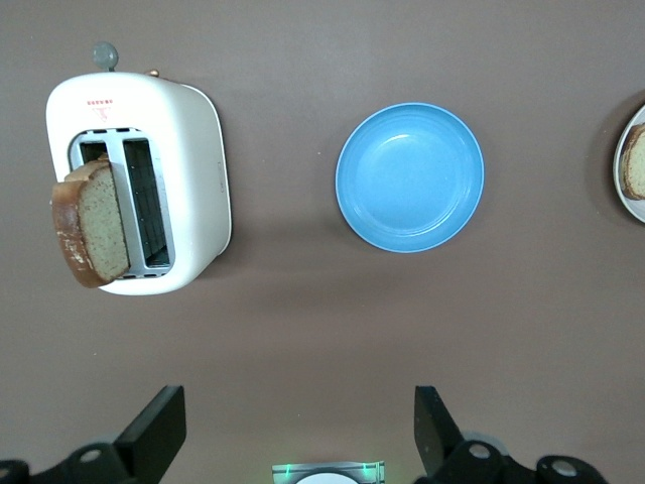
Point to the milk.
I'd need a view that shows the milk, and this one doesn't.

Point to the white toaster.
(192, 182)

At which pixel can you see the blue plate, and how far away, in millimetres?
(410, 176), 535mm

